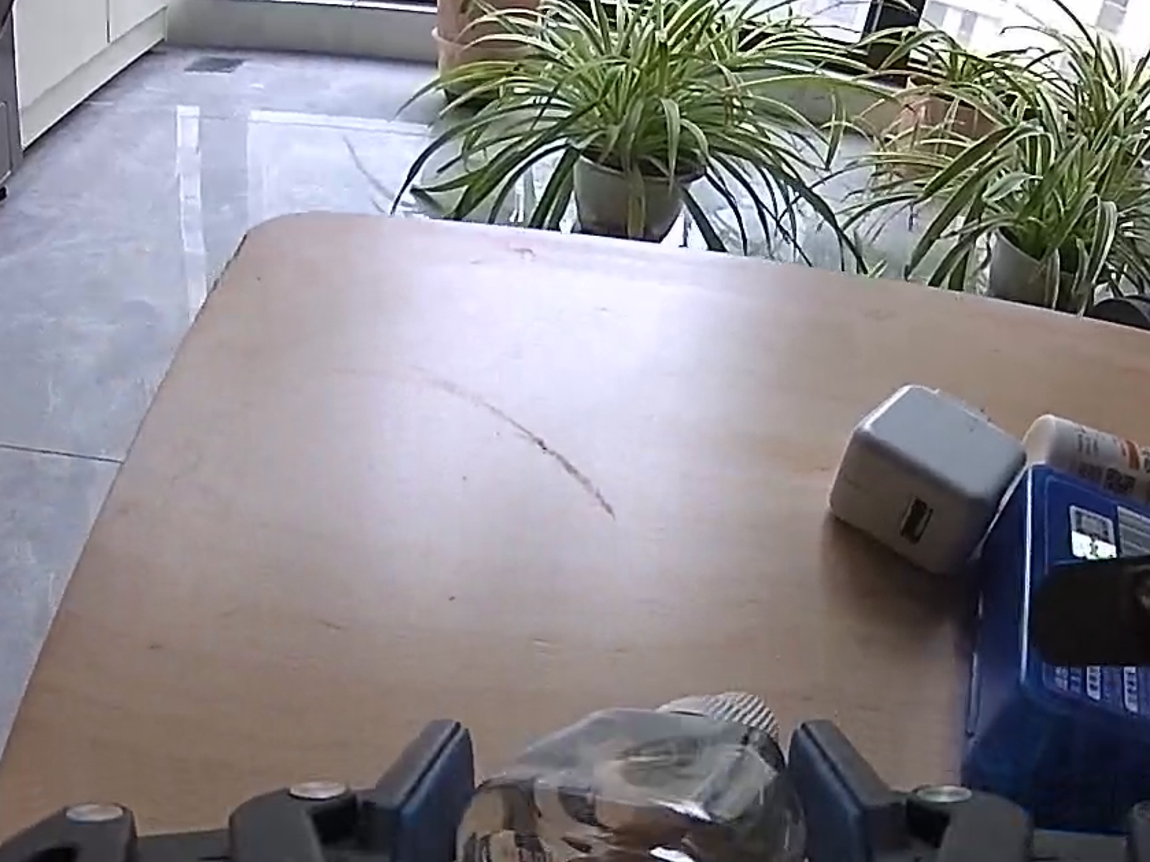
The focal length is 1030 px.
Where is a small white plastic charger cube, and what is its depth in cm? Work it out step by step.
Position in the image: (923, 476)
Opposite edges: (851, 436), (995, 514)
Size in pixels = sqrt((995 - 851)**2 + (514 - 436)**2) = 164 px
Physical size ~ 4.1 cm
Depth = focal length * physical size / size in pixels = 1030 * 4.1 / 164 = 25.8 cm
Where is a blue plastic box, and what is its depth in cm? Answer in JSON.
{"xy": [1083, 742], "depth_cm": 18.8}
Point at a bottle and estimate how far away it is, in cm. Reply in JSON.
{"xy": [640, 842], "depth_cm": 12.4}
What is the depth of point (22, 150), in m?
1.11
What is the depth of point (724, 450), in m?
0.28
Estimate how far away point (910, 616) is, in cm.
24.7
